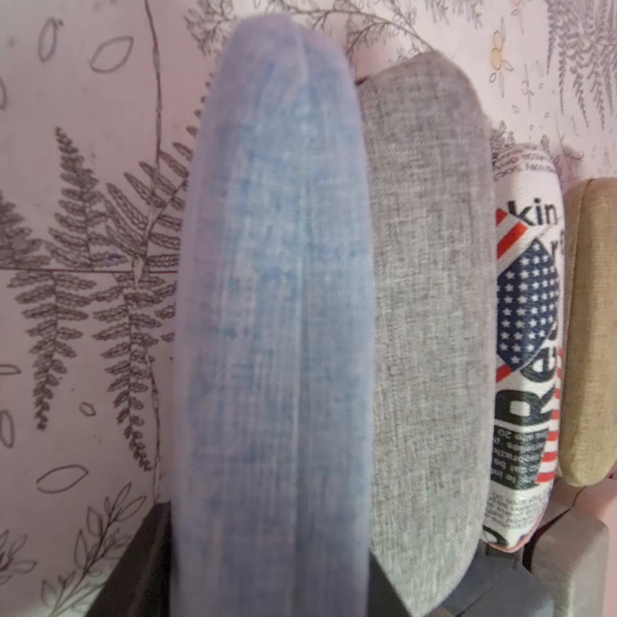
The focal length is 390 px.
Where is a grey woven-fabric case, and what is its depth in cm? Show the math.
Position in the image: (426, 329)
Edges: (424, 53), (440, 603)
Size in pixels = √((440 − 424)² + (603 − 53)²) = 550 px
Real size ≈ 15.9 cm
Distance from the camera = focal length × real size / size in pixels = 390 × 15.9 / 550 = 11.3 cm
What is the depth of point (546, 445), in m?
0.155
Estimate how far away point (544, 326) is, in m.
0.145
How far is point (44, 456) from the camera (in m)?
0.089
